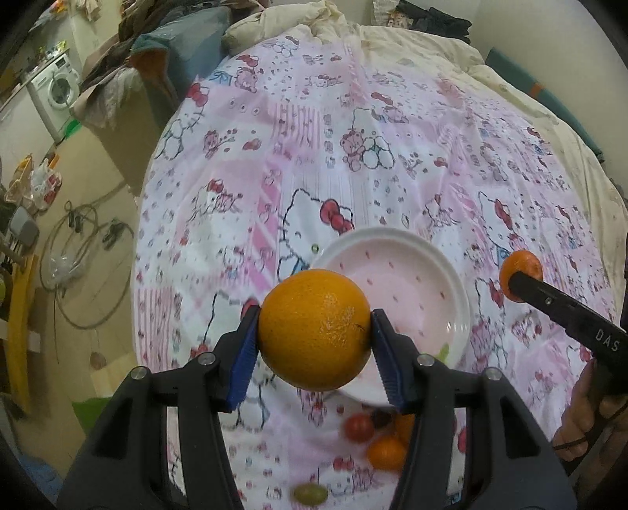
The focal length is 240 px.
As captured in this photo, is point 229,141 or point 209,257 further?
point 229,141

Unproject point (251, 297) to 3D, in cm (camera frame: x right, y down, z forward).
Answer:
(-6.2, 4.4, 22.8)

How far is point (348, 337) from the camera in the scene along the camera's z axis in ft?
0.31

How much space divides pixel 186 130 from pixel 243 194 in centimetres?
14.4

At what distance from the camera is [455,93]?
44.8 cm

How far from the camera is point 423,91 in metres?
0.48

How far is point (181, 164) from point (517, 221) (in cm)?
56.8

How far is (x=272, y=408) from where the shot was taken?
0.19 meters

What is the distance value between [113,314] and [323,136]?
90.4cm

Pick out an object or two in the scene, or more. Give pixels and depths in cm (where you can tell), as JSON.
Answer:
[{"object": "pink-and-white plate", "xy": [431, 259], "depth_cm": 27.6}, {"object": "green grape", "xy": [310, 493]}, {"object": "cluttered floor", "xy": [78, 235]}]

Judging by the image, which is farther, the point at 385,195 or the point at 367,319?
the point at 385,195

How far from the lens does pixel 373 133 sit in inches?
13.37

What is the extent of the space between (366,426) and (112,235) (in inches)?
42.86

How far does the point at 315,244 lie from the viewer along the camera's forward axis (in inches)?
11.11

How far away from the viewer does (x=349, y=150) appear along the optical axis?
1.140 ft

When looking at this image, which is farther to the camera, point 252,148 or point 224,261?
point 252,148

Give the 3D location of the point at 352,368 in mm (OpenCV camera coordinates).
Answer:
(16, 51, 96)

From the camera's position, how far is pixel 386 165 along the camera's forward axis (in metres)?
0.32
